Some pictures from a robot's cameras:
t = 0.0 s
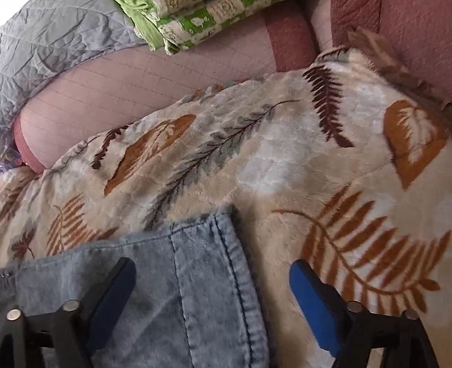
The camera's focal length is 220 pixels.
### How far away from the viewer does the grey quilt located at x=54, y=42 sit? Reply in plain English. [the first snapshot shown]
The depth is 272mm.

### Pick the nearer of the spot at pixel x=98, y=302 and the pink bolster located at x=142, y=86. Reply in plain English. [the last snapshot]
The spot at pixel x=98, y=302 is closer.

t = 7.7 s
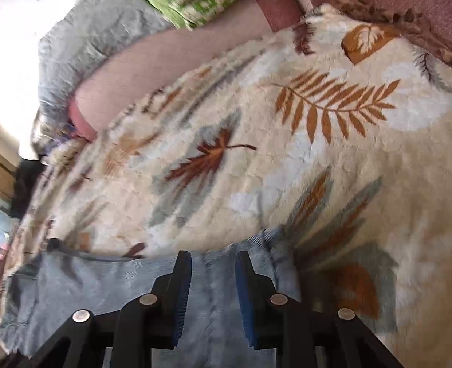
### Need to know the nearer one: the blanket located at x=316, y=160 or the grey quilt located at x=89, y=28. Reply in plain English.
The closer one is the blanket.

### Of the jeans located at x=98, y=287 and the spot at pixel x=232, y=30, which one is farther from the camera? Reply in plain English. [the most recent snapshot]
The spot at pixel x=232, y=30 is more distant.

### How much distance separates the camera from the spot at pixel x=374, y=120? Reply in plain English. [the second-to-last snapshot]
It's 239mm away.

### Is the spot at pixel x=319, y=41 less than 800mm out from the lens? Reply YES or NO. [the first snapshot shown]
YES

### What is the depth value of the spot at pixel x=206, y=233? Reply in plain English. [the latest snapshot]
It's roughly 199mm from the lens.

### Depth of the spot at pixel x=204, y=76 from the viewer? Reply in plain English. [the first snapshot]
379mm, roughly.

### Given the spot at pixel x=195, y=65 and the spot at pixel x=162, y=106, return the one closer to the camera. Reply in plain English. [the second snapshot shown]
The spot at pixel x=162, y=106 sits closer.

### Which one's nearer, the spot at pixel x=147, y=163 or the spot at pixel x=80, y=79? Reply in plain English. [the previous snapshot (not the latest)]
That's the spot at pixel x=147, y=163.

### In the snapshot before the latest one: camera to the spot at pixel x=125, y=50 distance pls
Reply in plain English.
Around 334mm.

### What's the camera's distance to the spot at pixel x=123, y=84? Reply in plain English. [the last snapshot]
The spot at pixel x=123, y=84 sits about 553mm away.

